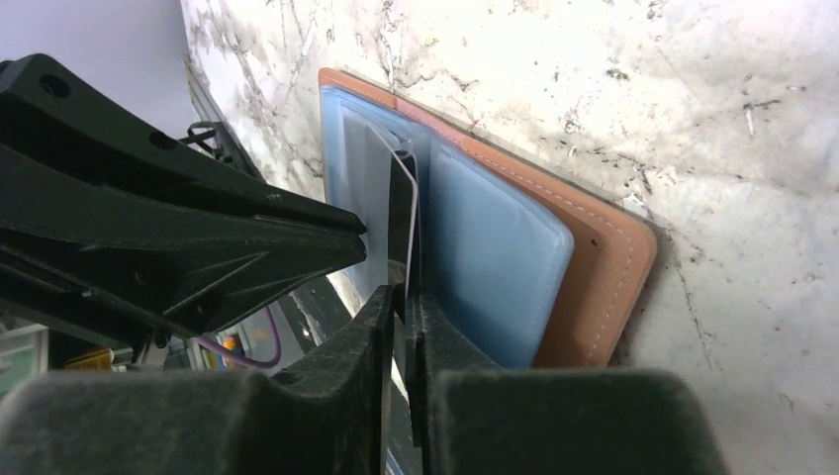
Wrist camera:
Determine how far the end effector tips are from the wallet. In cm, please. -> 5.9 centimeters
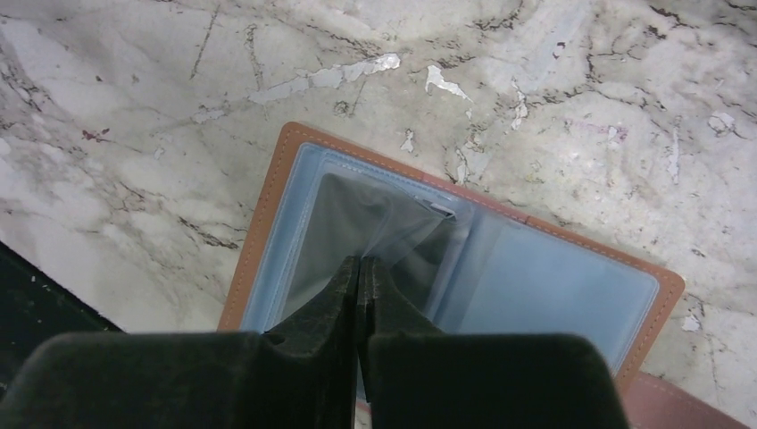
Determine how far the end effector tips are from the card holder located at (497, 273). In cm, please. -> 5.3 centimeters
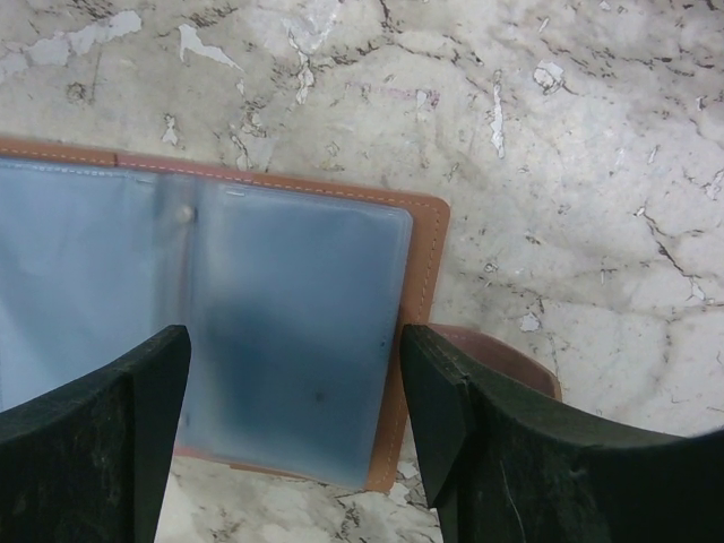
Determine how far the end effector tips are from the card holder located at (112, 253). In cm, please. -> 6.5 centimeters
